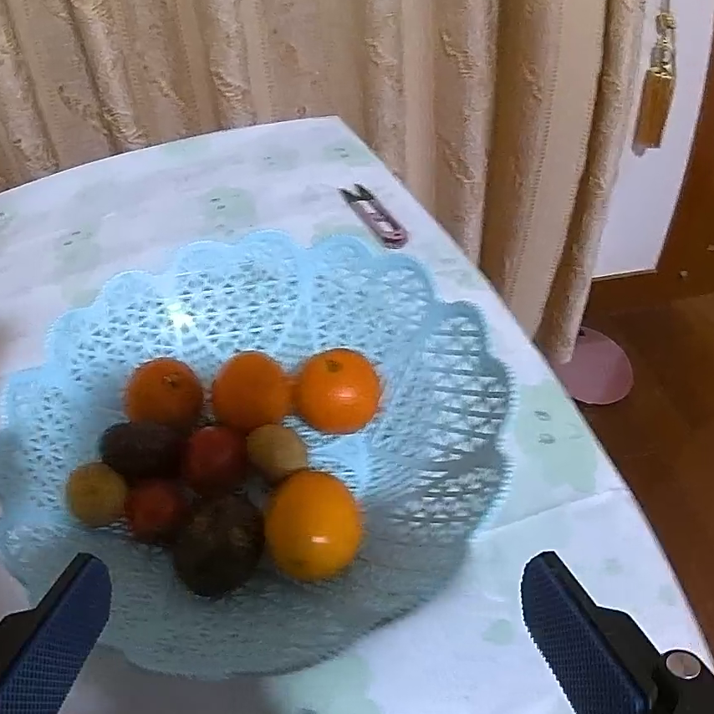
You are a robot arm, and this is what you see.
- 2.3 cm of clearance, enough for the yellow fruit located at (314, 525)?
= No.
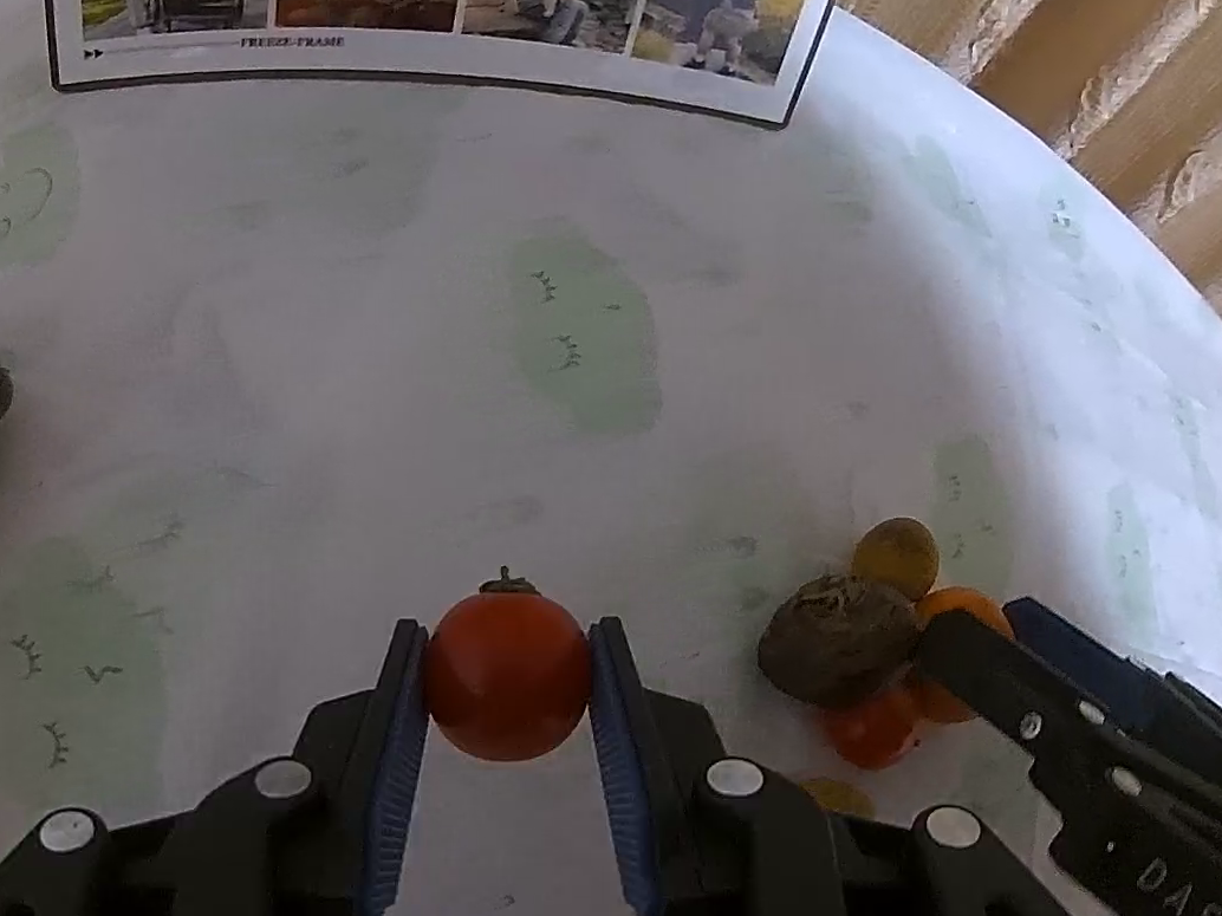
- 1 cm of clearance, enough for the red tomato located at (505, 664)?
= No.
